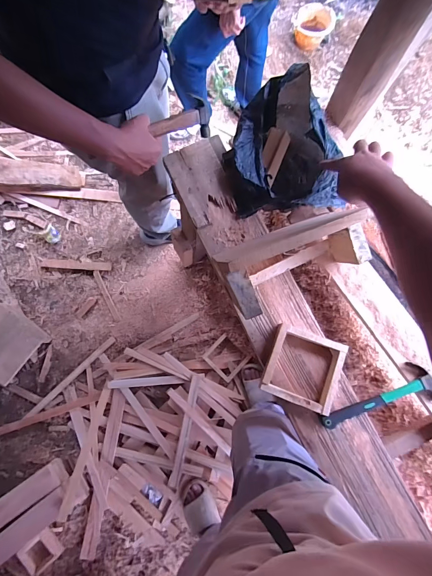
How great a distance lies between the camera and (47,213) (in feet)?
4.489

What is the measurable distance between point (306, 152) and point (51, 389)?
1.263m

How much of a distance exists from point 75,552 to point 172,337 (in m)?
0.871

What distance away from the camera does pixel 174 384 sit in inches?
50.02

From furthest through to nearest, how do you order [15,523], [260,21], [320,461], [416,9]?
[260,21], [15,523], [320,461], [416,9]

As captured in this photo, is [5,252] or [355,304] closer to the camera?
[355,304]

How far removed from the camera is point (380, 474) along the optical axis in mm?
673

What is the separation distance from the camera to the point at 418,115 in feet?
6.121

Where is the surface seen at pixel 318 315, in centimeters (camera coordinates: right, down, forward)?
(33.6, 9.0, 103.1)

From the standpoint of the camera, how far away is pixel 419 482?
1.064m

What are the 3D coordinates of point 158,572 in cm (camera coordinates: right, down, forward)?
(-21.4, 105.9, 117.4)

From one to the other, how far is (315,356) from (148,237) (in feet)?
3.026

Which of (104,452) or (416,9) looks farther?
(104,452)

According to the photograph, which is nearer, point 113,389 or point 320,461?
point 320,461

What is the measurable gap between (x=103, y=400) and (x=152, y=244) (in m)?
0.678

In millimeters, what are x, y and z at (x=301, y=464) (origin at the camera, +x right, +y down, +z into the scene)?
(161, 333, 595)

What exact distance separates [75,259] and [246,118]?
0.972 m

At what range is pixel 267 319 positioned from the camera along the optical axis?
0.721 m

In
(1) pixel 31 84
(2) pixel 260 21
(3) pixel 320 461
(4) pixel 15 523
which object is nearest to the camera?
(1) pixel 31 84

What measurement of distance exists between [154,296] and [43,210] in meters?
0.606

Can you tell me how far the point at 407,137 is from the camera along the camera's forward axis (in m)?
1.900

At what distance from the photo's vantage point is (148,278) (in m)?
1.384

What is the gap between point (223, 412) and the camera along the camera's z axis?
4.104 feet
